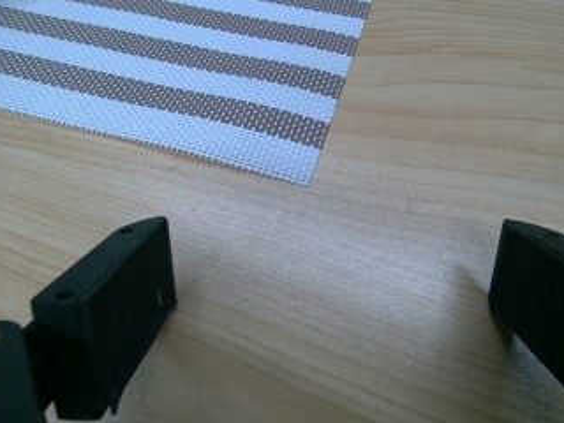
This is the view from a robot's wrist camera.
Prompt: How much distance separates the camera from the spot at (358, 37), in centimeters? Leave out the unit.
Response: 14.8

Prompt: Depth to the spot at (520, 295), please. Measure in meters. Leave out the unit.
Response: 0.077

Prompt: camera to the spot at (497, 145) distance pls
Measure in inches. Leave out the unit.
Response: 4.8

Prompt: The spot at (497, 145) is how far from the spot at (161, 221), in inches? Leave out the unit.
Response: 4.2

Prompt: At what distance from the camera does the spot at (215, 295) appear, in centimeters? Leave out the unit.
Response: 10.3

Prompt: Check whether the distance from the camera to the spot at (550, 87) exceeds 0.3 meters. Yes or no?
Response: No

